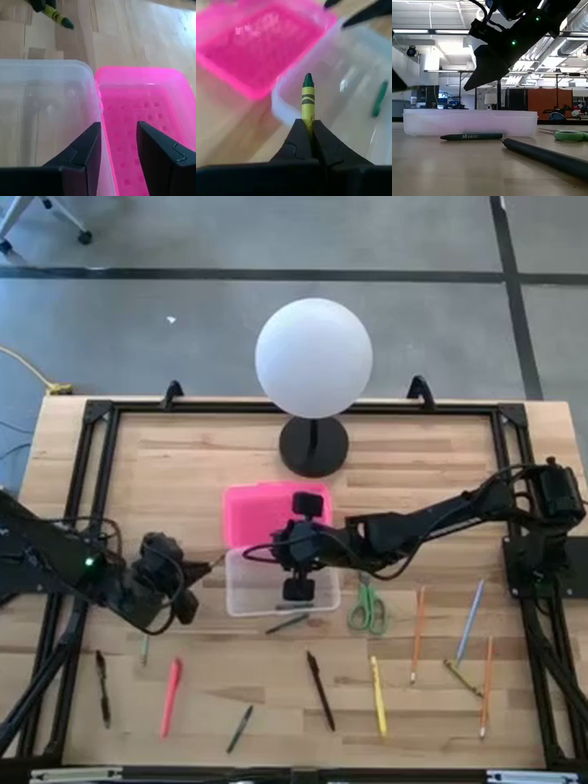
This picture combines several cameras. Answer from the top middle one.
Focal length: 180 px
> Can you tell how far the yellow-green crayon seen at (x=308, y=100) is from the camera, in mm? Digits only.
112
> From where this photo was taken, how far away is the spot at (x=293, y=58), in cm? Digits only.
26.7
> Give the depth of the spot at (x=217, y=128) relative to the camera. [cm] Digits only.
18.2
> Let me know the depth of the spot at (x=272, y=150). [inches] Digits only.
7.2
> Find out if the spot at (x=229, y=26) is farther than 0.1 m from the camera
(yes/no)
Yes
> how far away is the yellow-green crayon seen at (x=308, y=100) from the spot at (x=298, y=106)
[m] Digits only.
0.106
